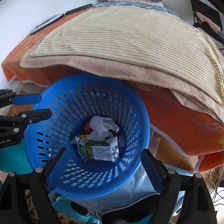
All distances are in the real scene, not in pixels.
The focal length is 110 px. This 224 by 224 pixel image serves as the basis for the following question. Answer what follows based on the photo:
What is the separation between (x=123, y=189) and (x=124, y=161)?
0.198m

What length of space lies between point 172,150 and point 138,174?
16.9 cm

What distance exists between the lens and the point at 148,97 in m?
0.185

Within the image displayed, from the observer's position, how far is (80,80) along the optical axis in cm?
23.4

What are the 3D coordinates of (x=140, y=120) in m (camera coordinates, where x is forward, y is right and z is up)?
(0.179, 0.049, -0.015)

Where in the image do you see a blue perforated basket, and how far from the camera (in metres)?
(144, 124), 0.165 metres

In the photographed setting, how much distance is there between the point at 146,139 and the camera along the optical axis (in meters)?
0.152

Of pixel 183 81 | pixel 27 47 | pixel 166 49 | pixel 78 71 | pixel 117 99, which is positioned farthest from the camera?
pixel 27 47

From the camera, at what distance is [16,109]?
530 millimetres

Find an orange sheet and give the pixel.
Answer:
(180, 110)

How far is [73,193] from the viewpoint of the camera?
120mm

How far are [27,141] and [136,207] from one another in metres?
0.404

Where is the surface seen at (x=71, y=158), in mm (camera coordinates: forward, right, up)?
(315, -136, -156)

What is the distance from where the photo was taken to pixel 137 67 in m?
0.144

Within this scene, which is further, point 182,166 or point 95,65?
point 182,166

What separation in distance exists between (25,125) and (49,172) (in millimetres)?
78

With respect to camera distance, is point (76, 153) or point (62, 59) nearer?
point (62, 59)

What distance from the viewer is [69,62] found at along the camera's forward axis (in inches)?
6.17

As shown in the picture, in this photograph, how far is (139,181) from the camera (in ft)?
1.092
